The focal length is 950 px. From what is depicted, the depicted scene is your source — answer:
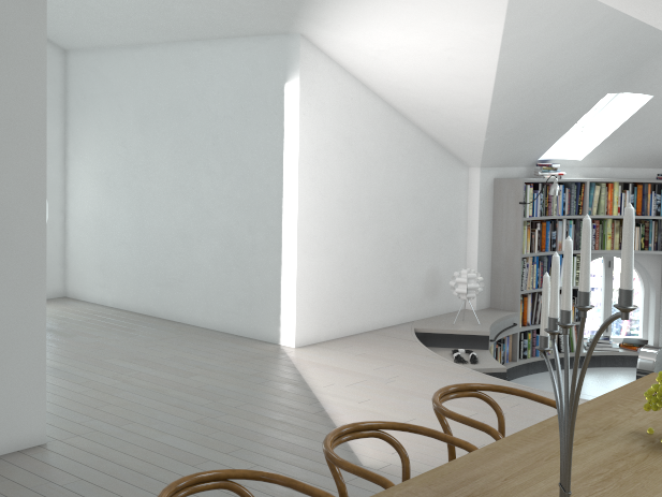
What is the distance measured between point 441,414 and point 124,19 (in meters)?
5.83

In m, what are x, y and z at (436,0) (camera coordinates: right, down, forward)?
(0.73, -1.72, 6.52)

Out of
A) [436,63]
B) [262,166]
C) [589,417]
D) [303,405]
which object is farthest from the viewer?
[262,166]

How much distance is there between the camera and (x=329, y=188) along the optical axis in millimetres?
8172

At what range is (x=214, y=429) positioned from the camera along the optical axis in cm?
579

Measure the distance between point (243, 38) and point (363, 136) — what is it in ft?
4.50

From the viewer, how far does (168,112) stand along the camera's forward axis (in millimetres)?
8849

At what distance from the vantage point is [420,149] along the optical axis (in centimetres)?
912

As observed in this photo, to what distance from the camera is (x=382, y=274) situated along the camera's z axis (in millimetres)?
8851

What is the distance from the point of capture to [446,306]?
9.72 meters

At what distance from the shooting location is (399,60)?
768 centimetres

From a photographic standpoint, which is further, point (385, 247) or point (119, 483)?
point (385, 247)

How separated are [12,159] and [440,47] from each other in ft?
11.5

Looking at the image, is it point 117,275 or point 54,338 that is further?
point 117,275

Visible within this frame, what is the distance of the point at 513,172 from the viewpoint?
10.2 meters

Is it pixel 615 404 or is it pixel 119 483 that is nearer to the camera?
pixel 615 404

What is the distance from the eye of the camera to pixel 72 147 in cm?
991

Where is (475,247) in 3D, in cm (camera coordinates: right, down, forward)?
(149, -1, 985)

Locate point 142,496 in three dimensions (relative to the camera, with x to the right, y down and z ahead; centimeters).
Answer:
(-93, 122, 473)

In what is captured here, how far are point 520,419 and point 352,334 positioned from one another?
264cm

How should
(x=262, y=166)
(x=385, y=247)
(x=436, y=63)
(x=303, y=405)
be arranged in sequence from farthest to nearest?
(x=385, y=247) → (x=262, y=166) → (x=436, y=63) → (x=303, y=405)

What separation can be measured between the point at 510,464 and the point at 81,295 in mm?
7707

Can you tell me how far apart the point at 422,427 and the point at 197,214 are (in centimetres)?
542
